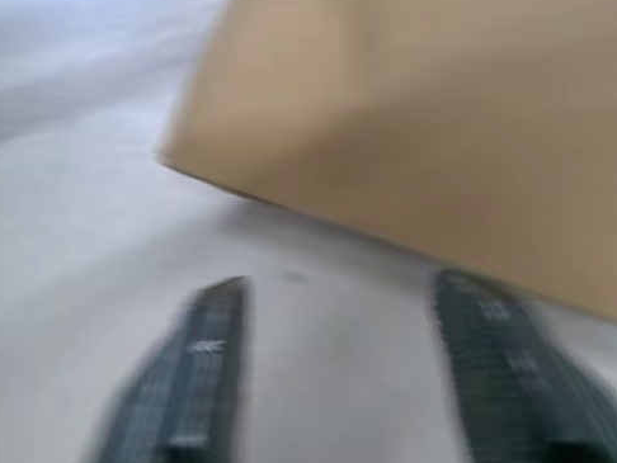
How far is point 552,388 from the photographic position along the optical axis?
0.063 m

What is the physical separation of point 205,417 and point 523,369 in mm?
42

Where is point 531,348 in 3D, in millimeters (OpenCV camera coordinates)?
(31, 16, 69)

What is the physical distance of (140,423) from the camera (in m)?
0.060

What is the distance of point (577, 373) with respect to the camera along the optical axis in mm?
65

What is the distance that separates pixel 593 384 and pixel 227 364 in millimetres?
49

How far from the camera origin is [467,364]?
0.082 meters

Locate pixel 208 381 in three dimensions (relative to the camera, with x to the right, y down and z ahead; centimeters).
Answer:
(-1.3, 2.0, 6.4)

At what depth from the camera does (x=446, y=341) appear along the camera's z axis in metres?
0.092

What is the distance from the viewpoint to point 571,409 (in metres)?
0.061

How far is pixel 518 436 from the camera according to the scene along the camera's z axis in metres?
0.065

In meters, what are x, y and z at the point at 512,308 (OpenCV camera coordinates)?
(0.031, 0.012, 0.077)

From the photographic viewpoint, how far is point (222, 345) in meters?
0.070

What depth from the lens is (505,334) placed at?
0.072 metres
